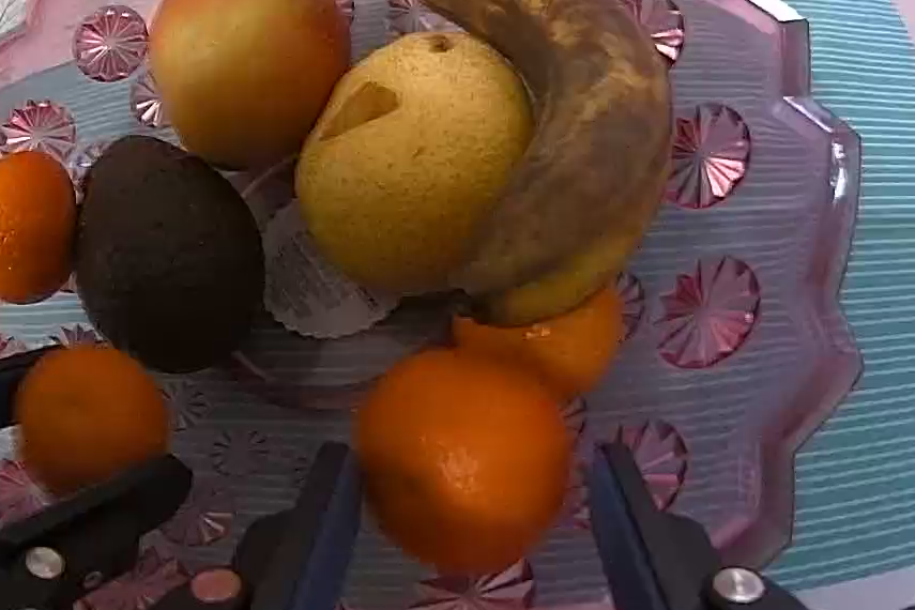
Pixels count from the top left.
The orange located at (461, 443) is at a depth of 5 inches.
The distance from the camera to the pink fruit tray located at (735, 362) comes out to 5 inches.
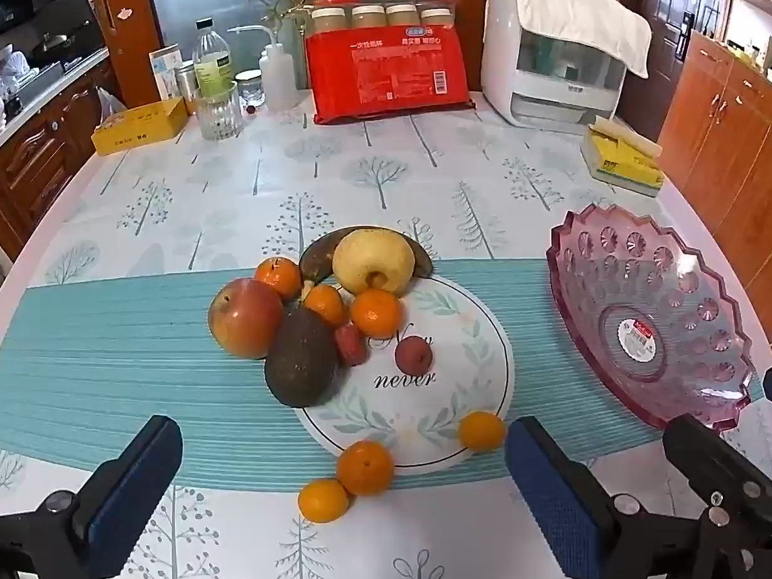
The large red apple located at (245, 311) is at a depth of 12 inches.
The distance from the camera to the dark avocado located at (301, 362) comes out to 11 inches.
